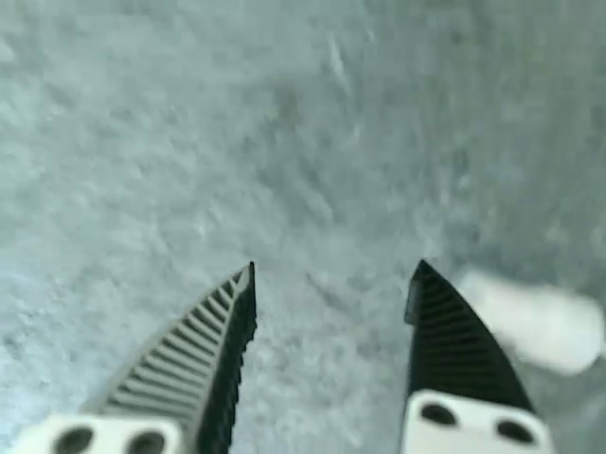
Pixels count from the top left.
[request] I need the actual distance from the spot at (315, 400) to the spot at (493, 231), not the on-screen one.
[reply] 8.6 cm
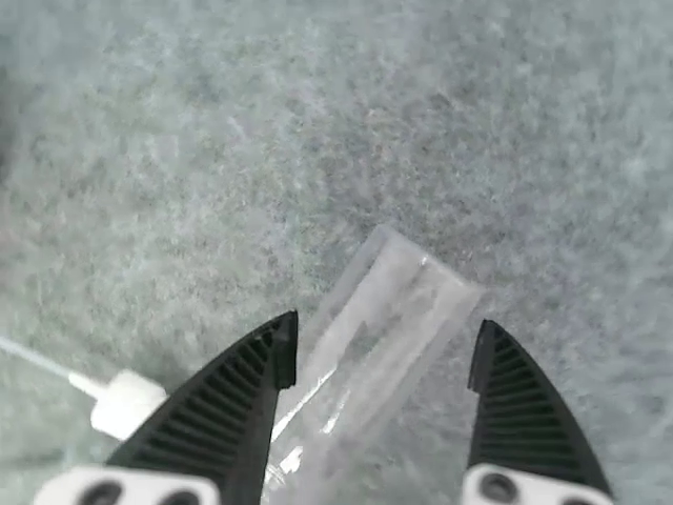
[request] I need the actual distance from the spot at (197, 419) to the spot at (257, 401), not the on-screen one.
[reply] 1.4 cm
